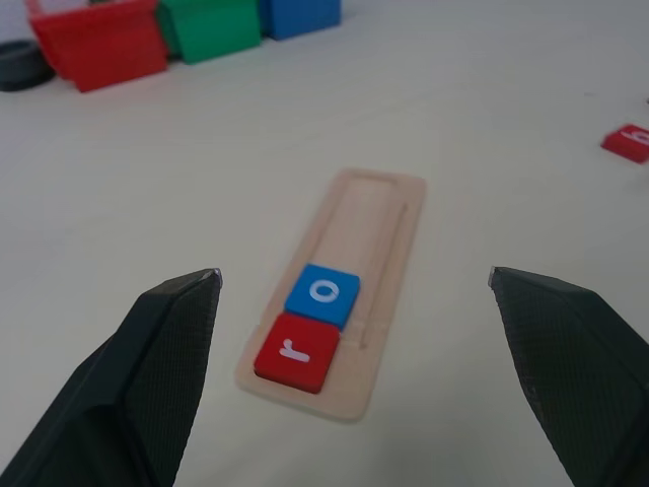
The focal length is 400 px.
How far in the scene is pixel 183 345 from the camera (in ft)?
0.251

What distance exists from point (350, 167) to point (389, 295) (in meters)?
0.119

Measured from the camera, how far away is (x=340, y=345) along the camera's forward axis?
0.182 metres

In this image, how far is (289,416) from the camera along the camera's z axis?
0.535ft

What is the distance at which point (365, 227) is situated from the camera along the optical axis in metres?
0.241

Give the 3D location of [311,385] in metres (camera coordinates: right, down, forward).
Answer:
(-0.006, 0.058, 0.166)

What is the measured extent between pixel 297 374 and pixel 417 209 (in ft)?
0.435

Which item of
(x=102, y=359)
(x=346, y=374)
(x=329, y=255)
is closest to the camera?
(x=102, y=359)

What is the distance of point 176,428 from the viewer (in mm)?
72

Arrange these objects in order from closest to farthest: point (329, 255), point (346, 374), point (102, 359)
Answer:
point (102, 359) → point (346, 374) → point (329, 255)

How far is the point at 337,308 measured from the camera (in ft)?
0.624

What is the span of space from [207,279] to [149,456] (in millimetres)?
40

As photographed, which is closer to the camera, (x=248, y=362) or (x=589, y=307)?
(x=589, y=307)

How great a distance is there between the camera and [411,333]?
0.612 feet

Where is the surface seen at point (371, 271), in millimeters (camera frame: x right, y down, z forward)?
(25, 14, 214)

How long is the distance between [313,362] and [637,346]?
0.418 ft

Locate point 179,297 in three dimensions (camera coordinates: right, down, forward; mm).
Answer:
(-28, 10, 77)

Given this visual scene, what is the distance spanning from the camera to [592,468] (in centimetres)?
6.7

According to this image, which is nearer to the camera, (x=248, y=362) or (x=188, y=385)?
(x=188, y=385)

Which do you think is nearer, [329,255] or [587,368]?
[587,368]

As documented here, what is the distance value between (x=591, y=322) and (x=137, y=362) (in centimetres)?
7.6

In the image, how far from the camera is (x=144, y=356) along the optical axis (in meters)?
0.063

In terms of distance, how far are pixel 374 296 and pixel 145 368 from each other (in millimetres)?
148
